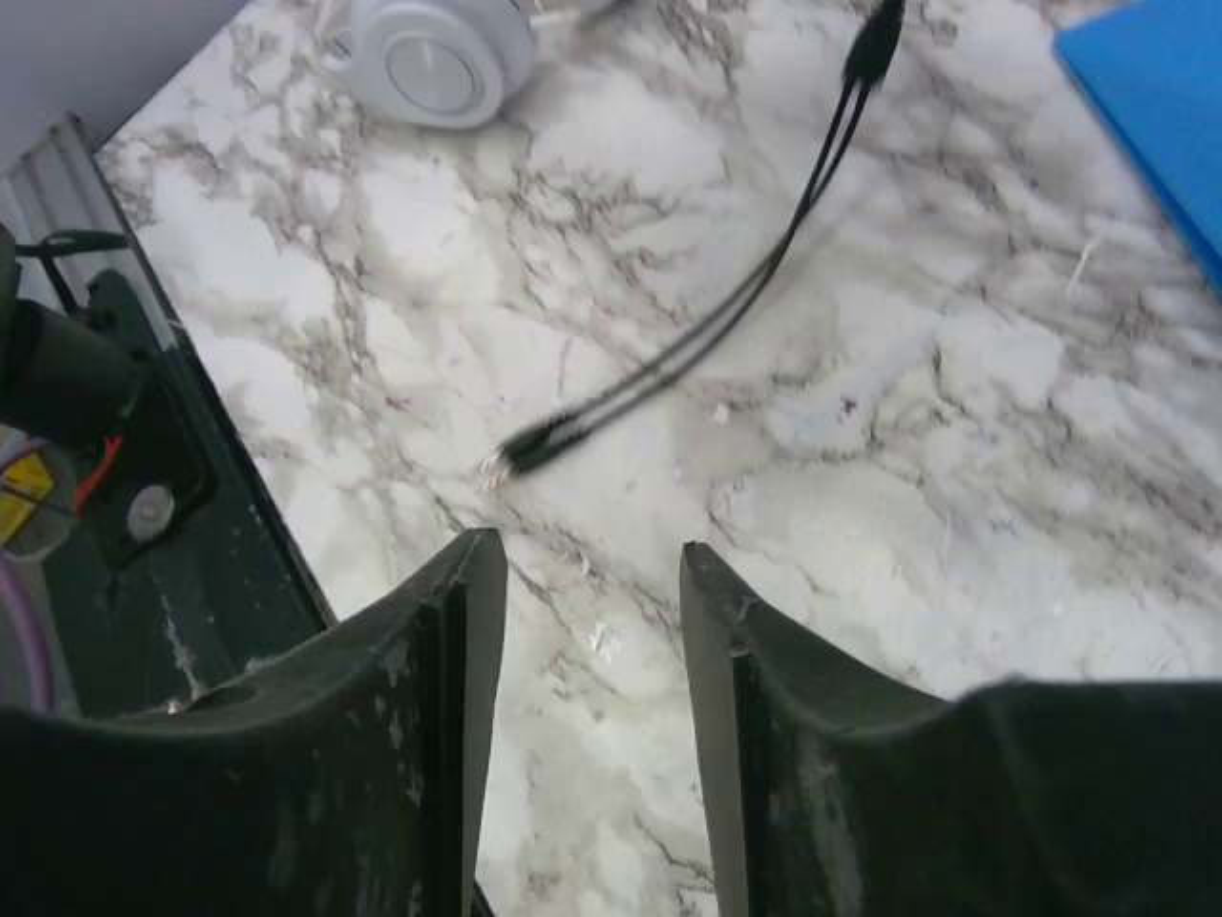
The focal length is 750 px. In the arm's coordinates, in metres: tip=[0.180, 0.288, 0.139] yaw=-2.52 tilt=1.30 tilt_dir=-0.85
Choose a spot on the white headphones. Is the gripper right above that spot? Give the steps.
White headphones: pixel (426, 62)
Spot straight below the gripper: (730, 654)
Offset right in the picture ≈ -0.109 m
Offset up in the picture ≈ 0.266 m
Picture right, in the arm's axes = (cos(yaw), sin(yaw)) = (cos(-2.52), sin(-2.52)) = (-0.813, -0.582)
Picture up, in the arm's axes = (-sin(yaw), cos(yaw)) = (0.582, -0.813)
Move = offset right × picture right + offset up × picture up = -0.109 × (-0.813, -0.582) + 0.266 × (0.582, -0.813) = (0.243, -0.153) m
New position = tip + move = (0.180, 0.288) + (0.243, -0.153) = (0.423, 0.135) m
Length of the move = √(0.243² + (-0.153)²) = 0.287 m
Lined up (within 0.02 m)? 0.287 ≥ 0.02, so no
